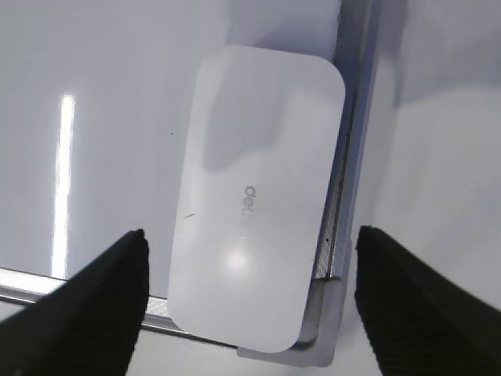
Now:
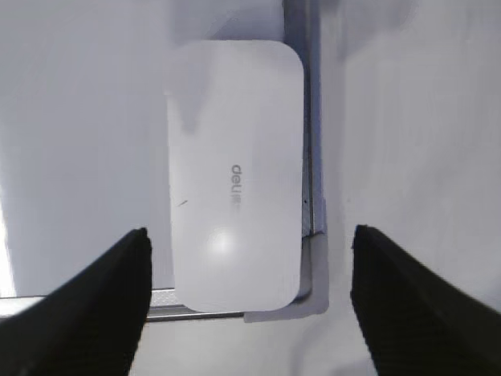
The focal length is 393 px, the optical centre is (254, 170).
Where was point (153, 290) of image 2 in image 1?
[150, 298]
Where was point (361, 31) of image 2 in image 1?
[426, 61]
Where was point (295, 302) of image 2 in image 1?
[294, 348]
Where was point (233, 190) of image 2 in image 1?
[243, 212]
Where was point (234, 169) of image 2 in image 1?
[247, 190]
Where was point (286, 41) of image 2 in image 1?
[334, 59]
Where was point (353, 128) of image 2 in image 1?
[398, 168]
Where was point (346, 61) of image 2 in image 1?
[402, 91]
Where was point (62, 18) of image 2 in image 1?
[111, 4]
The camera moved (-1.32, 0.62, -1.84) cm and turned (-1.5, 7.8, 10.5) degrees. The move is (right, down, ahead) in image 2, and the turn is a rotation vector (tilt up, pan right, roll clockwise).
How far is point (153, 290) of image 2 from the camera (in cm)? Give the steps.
Match in image 1: (150, 298)
Lens distortion: small
Without the rotation = (150, 298) rotated by (1.5, -7.8, -10.5) degrees = (117, 314)
Parallax in x = 117 - 153 = -36 px
Pixels from centre = 117 - 254 = -137 px
Depth = (focal length * move right - pixels from centre * move ahead) / parallax = (393 * (-1.32) - (-137) * (-1.84)) / (-36) = (-518.76 - 252.08) / (-36) = -770.84 / (-36) = 21.4 cm
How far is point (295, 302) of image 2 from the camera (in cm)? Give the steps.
Match in image 1: (294, 348)
Lens distortion: small
Without the rotation = (294, 348) rotated by (1.5, -7.8, -10.5) degrees = (271, 329)
Parallax in y = 329 - 302 = 27 px
Pixels from centre = 329 - 170 = 159 px
Depth = (focal length * move down - pixels from centre * move ahead) / parallax = (393 * 0.62 - 159 * (-1.84)) / 27 = (243.66 - (-292.56)) / 27 = 536.22 / 27 = 19.9 cm
